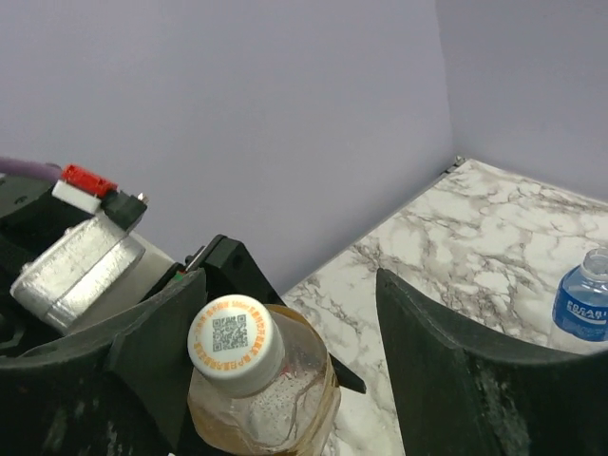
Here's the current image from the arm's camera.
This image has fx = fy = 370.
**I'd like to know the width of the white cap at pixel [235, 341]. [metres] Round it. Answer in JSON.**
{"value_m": 0.03}

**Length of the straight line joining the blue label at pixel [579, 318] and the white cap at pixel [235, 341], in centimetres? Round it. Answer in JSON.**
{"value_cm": 44}

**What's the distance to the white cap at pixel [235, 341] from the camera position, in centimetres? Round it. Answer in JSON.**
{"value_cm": 11}

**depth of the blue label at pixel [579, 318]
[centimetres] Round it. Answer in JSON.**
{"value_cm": 40}

